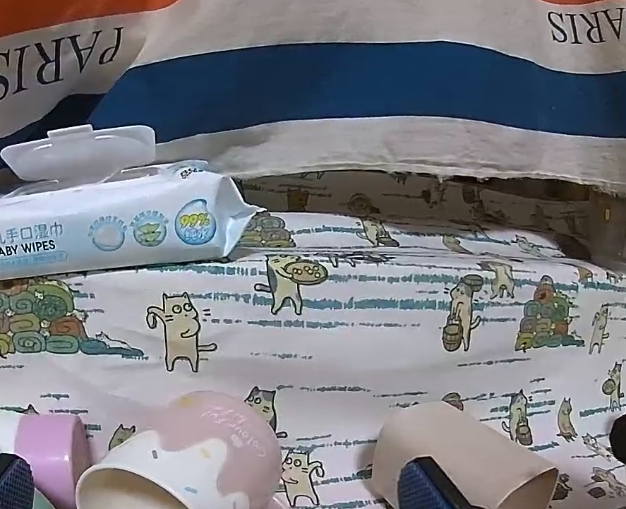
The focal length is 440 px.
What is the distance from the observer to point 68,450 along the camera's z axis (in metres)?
0.19

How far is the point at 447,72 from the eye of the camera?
0.33m

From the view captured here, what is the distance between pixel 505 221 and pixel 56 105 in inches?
19.07

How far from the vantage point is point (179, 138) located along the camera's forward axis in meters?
0.32

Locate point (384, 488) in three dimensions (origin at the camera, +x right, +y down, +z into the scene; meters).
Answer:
(0.054, 0.148, 0.251)

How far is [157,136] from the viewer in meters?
0.31

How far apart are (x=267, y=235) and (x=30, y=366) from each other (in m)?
0.21

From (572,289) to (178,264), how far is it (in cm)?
33.4

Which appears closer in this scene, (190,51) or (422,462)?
(422,462)

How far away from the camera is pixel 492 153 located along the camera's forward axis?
345 mm

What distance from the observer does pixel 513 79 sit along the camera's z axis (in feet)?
1.12

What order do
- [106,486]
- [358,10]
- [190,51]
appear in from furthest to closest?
1. [358,10]
2. [190,51]
3. [106,486]

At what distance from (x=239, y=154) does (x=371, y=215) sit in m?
0.16

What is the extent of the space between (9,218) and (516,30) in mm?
432

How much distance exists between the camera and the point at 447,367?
31.1 cm

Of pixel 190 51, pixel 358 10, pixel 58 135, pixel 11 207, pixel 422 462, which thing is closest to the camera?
pixel 422 462

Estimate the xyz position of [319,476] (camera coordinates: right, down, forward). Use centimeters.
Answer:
(1.0, 15.6, 28.1)

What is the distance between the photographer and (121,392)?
9.76 inches

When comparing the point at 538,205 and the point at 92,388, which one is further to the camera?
the point at 538,205

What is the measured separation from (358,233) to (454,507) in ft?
1.00

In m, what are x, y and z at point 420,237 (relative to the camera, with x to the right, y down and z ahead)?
(0.099, -0.018, 0.392)

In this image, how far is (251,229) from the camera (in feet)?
1.18

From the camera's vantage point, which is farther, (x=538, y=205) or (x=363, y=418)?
(x=538, y=205)
